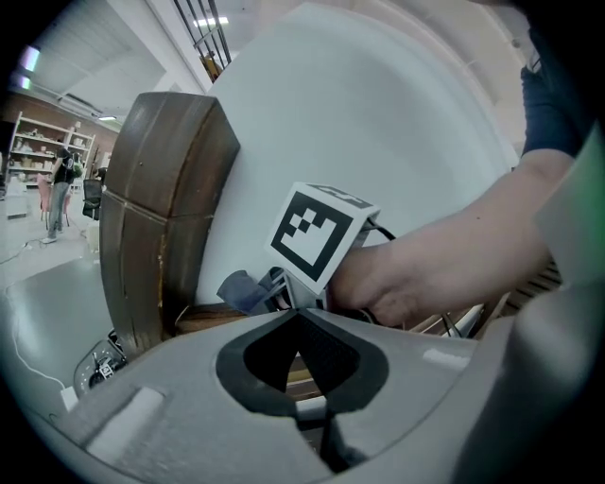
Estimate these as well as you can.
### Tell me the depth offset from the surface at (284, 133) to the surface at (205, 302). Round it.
The distance from the camera to the surface at (205, 302) exceeds that to the surface at (284, 133) by 4 cm.

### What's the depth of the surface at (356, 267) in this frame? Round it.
Looking through the camera, the surface at (356, 267) is about 11 cm away.

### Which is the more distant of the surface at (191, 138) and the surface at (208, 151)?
Of the two, the surface at (191, 138) and the surface at (208, 151), the farther is the surface at (208, 151).

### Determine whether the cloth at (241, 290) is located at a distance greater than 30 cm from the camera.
No.

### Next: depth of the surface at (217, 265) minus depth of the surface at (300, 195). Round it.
Seen from the camera, the surface at (217, 265) lies further off than the surface at (300, 195) by about 18 cm.

